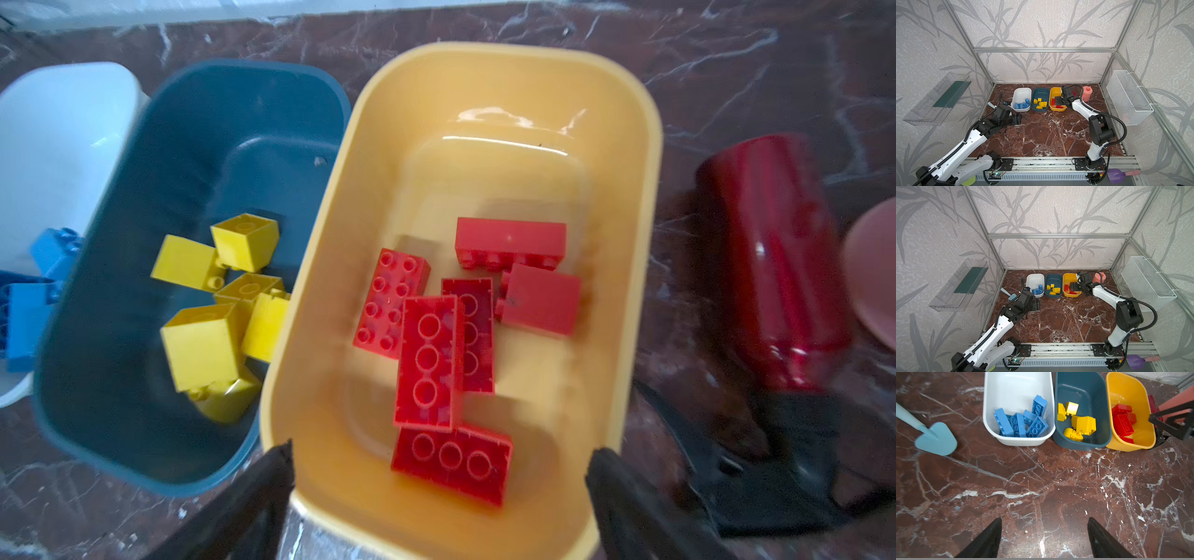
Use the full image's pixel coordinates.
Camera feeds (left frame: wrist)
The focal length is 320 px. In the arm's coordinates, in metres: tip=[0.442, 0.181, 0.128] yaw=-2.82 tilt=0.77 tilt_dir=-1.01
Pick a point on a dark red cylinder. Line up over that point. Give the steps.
Dark red cylinder: at (776, 261)
Going straight down, the gripper lands at: (467, 422)
Error right in the picture ≈ 0.154 m
Error up in the picture ≈ 0.072 m
Picture right, in the arm's axes = (cos(yaw), sin(yaw)) = (cos(-2.82), sin(-2.82)) = (-0.949, -0.316)
Picture up, in the arm's axes = (-sin(yaw), cos(yaw)) = (0.316, -0.949)
Move = error right * picture right + error up * picture up = 0.154 * (-0.949, -0.316) + 0.072 * (0.316, -0.949) = (-0.123, -0.117) m
Target = tip + move = (0.442, 0.181) + (-0.123, -0.117) = (0.319, 0.064) m
Length of the move = sqrt((-0.123)^2 + (-0.117)^2) = 0.170 m
Lined up to begin with (within 0.02 m)? 0.170 >= 0.02, so no
